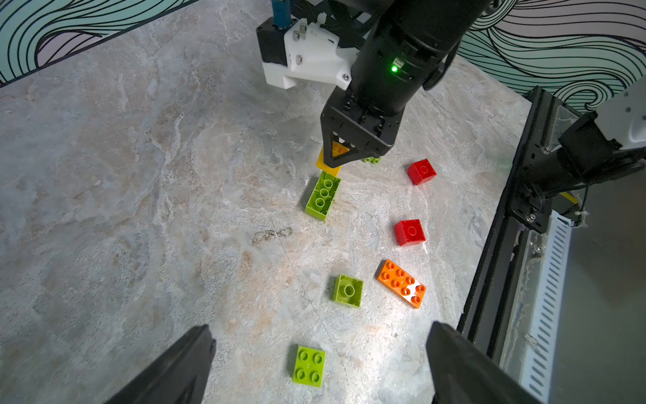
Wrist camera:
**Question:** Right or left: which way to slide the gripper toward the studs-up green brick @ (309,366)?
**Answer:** left

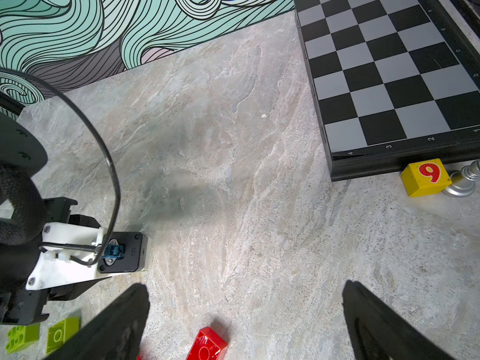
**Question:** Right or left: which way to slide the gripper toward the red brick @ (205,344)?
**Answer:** left

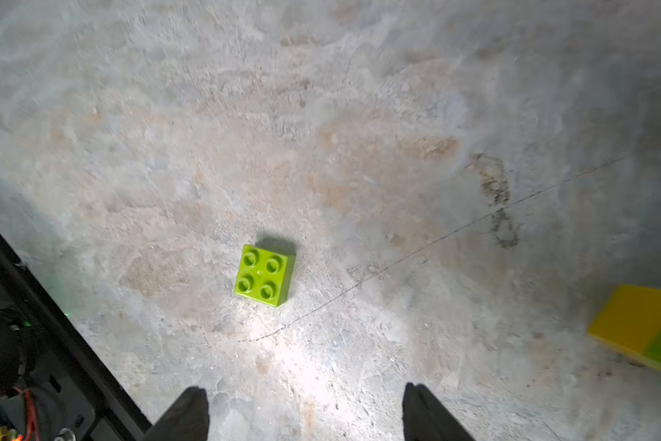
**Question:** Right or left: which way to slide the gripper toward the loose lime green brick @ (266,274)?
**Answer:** left

